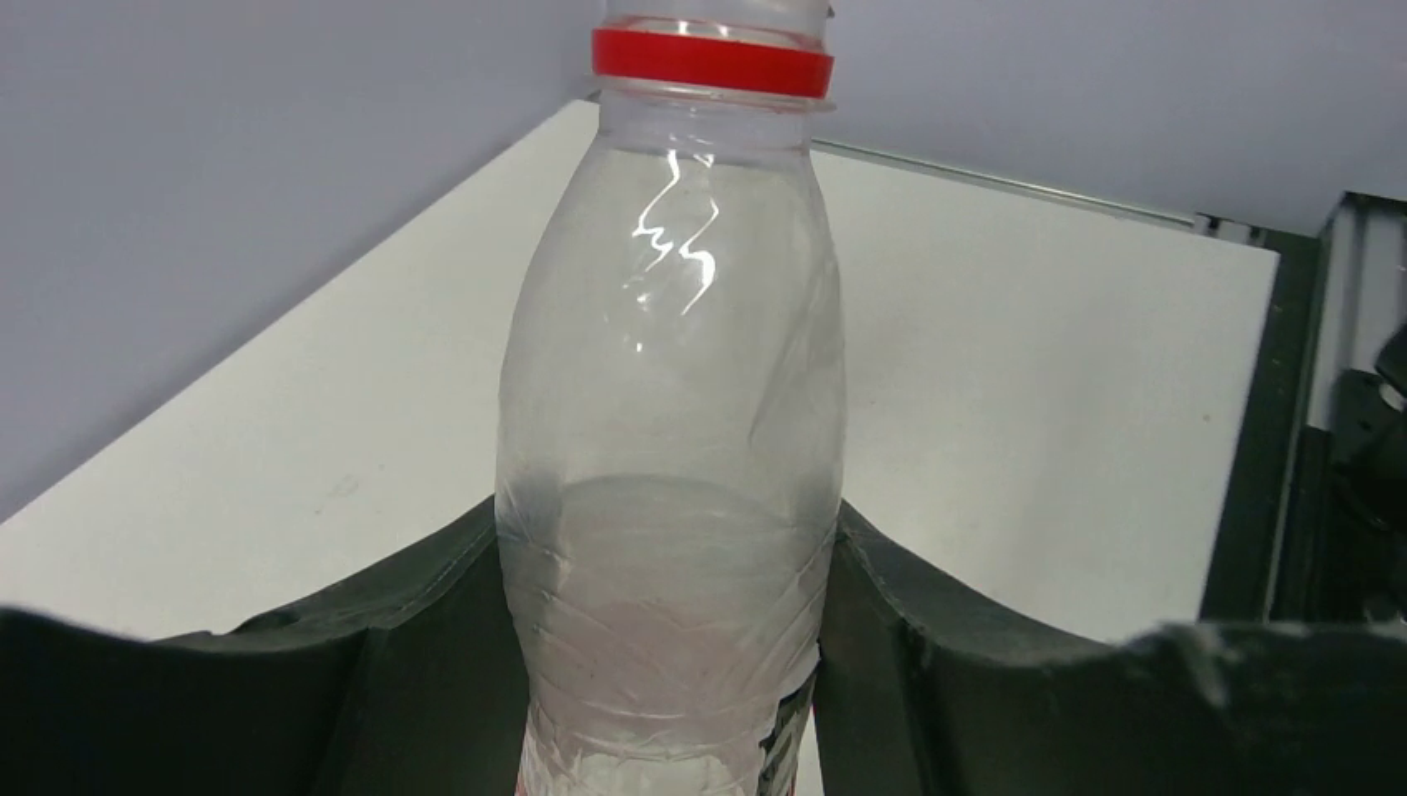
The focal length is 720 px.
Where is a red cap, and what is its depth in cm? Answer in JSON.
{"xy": [632, 53], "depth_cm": 8.1}
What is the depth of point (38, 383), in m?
0.498
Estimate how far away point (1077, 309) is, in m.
0.528
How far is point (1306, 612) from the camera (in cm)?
36.5
